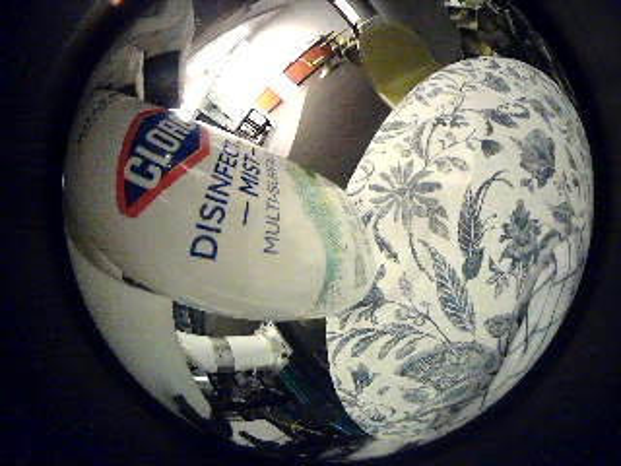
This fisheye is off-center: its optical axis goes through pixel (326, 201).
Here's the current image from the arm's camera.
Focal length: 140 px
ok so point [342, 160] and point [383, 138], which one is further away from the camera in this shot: point [342, 160]
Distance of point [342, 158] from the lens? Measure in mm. 1499 millimeters
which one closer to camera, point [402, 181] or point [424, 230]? point [424, 230]
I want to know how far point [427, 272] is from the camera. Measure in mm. 133 millimeters
